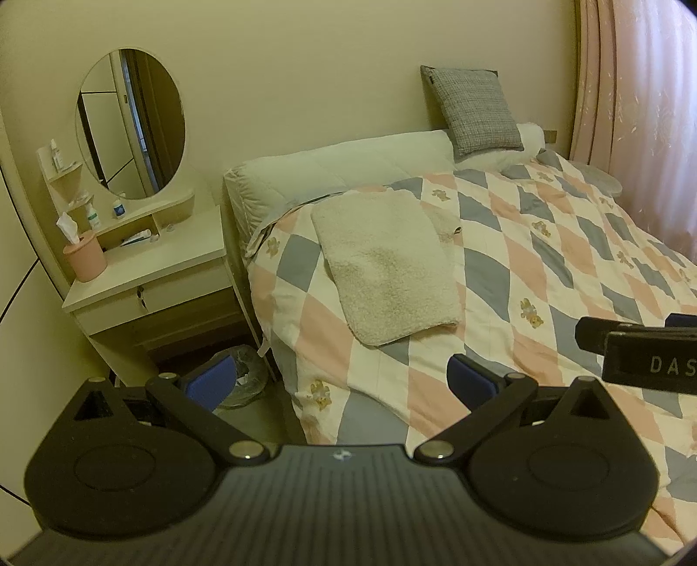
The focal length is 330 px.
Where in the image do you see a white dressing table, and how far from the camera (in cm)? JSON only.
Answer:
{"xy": [153, 266], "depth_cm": 85.8}

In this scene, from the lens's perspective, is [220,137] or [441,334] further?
[220,137]

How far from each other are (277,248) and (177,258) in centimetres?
30.9

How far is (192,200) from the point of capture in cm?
106.4

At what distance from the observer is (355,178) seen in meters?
1.054

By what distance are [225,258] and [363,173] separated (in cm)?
53.4

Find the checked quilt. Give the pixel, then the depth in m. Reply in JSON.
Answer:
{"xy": [545, 261], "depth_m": 0.778}

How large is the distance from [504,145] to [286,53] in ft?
3.108

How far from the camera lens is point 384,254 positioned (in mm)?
749

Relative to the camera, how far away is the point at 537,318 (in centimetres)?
66.6

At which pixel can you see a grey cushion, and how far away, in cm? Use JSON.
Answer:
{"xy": [475, 109], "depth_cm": 111.5}

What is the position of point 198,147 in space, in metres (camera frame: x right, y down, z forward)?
(-0.507, -0.455, 0.997)

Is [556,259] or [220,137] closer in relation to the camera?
[556,259]

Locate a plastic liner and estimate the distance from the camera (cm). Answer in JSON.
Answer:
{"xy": [244, 375], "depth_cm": 119.3}

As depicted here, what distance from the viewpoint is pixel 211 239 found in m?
0.931

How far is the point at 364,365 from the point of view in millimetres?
629

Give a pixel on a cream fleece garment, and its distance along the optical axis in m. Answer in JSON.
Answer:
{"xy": [388, 266], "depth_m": 0.727}

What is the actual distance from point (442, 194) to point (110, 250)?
3.925 ft

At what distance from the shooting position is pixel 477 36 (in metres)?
1.074

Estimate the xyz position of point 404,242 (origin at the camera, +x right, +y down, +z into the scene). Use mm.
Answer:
(147, -84, 772)

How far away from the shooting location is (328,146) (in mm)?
1116

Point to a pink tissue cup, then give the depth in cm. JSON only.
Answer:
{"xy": [85, 257], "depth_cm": 81.0}

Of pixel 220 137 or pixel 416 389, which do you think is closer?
pixel 416 389
